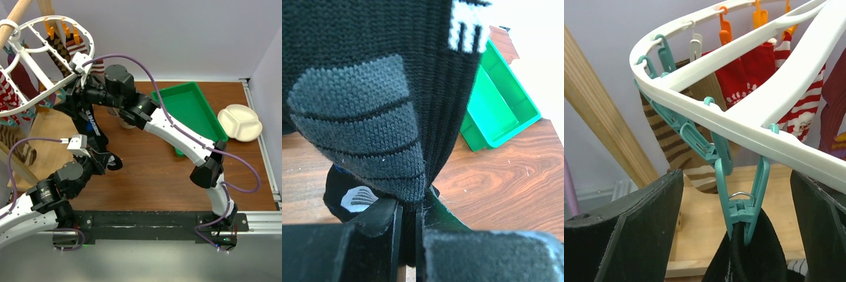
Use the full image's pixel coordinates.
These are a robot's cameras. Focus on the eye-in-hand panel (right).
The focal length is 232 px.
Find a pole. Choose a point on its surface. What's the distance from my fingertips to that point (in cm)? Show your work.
Where the fingertips would meet: at (736, 172), depth: about 14.9 cm
Pole: at (593, 106), depth: about 25.5 cm
Ahead = object depth - fingertip depth = 25.5 - 14.9 = 10.6 cm
Right of the fingertips: about -16.1 cm
Down from the fingertips: about -6.1 cm
Total distance = sqrt(ahead^2 + right^2 + down^2) = sqrt(10.6^2 + (-16.1)^2 + (-6.1)^2) = 20.2 cm
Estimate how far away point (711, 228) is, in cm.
55.0
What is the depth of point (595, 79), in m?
0.260
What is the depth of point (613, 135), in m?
0.291
